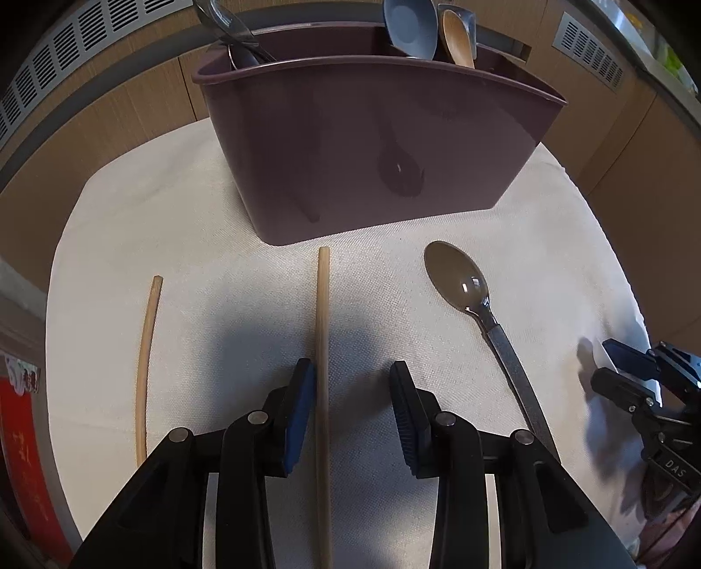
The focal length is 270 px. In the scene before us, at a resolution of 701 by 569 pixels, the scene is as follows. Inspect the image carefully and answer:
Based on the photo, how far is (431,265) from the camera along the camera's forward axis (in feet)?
0.490

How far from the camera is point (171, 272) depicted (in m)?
0.138

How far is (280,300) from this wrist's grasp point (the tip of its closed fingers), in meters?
0.049

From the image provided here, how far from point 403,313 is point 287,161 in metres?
0.091

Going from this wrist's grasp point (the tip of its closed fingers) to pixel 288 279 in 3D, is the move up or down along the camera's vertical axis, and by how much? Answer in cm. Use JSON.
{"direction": "up", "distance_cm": 4.3}

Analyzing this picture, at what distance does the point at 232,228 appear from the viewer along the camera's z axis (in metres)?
0.152

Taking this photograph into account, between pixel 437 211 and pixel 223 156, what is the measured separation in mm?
171

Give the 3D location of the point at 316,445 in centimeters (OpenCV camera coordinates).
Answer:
(-1.6, 6.8, 10.9)

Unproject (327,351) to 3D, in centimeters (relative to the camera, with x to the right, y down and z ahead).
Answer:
(-1.1, 2.7, 12.7)

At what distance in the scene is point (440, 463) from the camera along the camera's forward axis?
0.065 m

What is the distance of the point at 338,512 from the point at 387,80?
17.7 centimetres

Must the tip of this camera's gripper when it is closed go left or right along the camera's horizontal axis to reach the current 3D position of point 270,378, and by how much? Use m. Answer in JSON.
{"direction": "left", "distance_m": 0.038}

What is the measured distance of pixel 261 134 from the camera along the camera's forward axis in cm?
7.9

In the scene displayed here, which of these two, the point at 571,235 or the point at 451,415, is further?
the point at 571,235

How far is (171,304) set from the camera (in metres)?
0.130

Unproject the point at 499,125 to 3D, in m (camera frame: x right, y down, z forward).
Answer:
(0.072, -0.083, 0.098)

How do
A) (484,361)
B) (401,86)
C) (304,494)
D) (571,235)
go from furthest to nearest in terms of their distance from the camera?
(571,235)
(484,361)
(304,494)
(401,86)

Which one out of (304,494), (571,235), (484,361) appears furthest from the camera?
(571,235)

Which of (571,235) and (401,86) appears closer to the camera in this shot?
(401,86)

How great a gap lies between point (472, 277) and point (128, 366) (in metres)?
0.210

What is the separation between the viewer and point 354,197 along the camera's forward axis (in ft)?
0.421

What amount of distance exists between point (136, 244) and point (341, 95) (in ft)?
0.555

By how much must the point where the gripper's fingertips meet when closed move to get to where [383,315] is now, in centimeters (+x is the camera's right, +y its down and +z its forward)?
(1.6, -2.5, 0.6)

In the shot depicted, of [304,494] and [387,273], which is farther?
[387,273]

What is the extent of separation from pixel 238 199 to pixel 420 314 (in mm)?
136

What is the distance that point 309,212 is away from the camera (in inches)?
5.07

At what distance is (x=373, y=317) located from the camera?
0.135 meters
